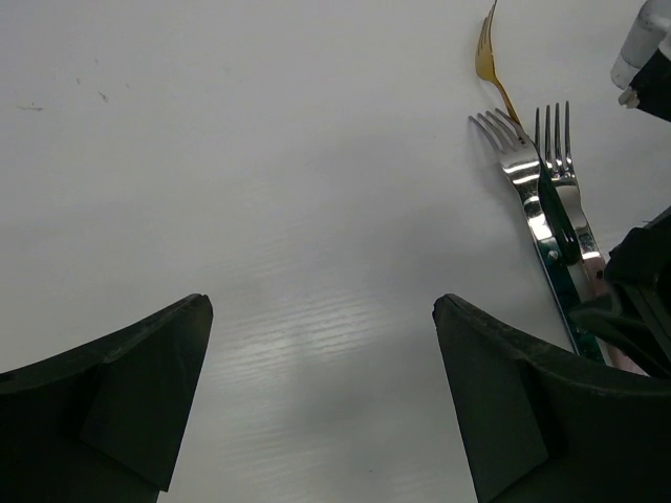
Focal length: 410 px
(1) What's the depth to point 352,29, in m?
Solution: About 0.303 m
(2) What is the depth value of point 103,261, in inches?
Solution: About 10.8 in
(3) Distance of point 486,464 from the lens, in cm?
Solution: About 10.3 cm
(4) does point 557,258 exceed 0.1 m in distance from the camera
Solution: Yes
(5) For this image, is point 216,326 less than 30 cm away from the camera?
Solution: Yes
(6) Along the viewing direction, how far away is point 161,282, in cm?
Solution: About 26.9 cm
